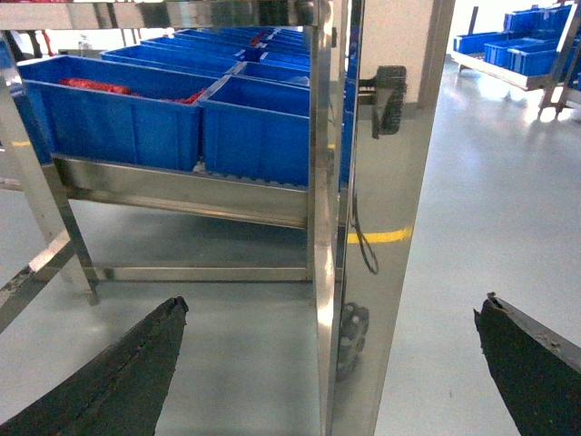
(1) What's farther from the viewpoint: the spot at pixel [493, 347] or the spot at pixel [46, 203]?
Options: the spot at pixel [46, 203] | the spot at pixel [493, 347]
Solution: the spot at pixel [46, 203]
(2) From where the camera stands, is the spot at pixel [147, 129] or the spot at pixel [169, 345] closer?
Options: the spot at pixel [169, 345] | the spot at pixel [147, 129]
Solution: the spot at pixel [169, 345]
(3) What's the depth of the spot at pixel [129, 363] in this frame?
Options: 0.08 meters | 0.67 meters | 0.16 meters | 0.33 meters
Solution: 0.08 meters
(4) Judge whether the spot at pixel [92, 77] lies more than 0.8 meters away from the camera.
Options: No | Yes
Solution: Yes
(5) I need to know if the spot at pixel [304, 317] is closer than 0.5 meters to the camera.
Options: Yes | No
Solution: No
(6) What is the Euclidean distance between the spot at pixel [304, 317] and the spot at pixel [46, 203]?
Options: 0.24 meters | 0.62 meters | 0.38 meters
Solution: 0.62 meters
